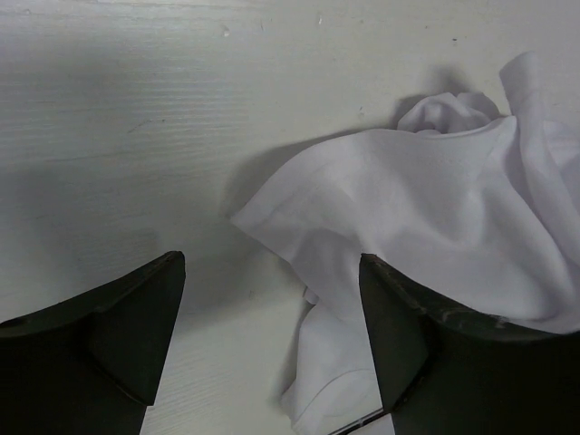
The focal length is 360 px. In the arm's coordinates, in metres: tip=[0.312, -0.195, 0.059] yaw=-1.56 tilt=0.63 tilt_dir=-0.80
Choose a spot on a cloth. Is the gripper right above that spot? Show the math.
Cloth: at (464, 197)
Going straight down, the gripper lands at: (240, 226)
Gap right in the image ≈ 0.089 m
Gap up in the image ≈ 0.019 m
Image right, in the arm's axes = (cos(yaw), sin(yaw)) = (cos(-1.56), sin(-1.56)) = (0.011, -1.000)
Image up, in the arm's axes = (-sin(yaw), cos(yaw)) = (1.000, 0.011)
Move = gap right × image right + gap up × image up = 0.089 × (0.011, -1.000) + 0.019 × (1.000, 0.011) = (0.020, -0.089) m
Target = tip + move = (0.312, -0.195) + (0.020, -0.089) = (0.332, -0.284) m
Distance to move = √(0.020² + (-0.089)²) = 0.091 m
Lined up (within 0.02 m)? 0.091 ≥ 0.02, so no
